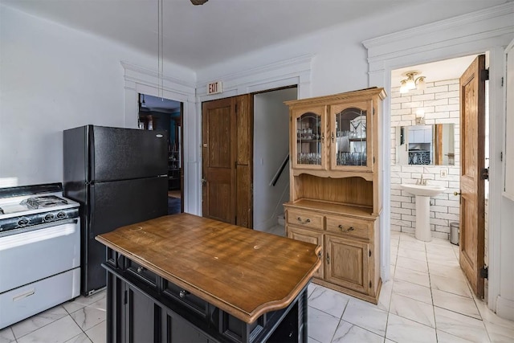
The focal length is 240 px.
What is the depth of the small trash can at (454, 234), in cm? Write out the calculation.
Endpoints: (455, 221), (454, 244)
Actual size ≈ 34.4 cm
Size in the image = √((455 − 454)² + (244 − 221)²) = 23 px
Distance from the camera = focal length × actual size ÷ size in the image = 240 × 34.4 ÷ 23 = 359.0 cm
